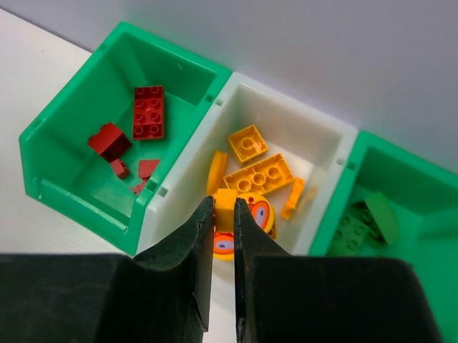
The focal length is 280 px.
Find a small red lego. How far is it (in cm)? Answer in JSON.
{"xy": [148, 98], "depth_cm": 30.5}
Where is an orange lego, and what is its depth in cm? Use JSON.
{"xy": [269, 174], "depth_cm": 28.2}
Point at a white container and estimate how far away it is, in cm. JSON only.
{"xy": [313, 141], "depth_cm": 26.6}
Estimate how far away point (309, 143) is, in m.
0.273
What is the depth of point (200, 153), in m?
0.233
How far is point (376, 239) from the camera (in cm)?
26.8
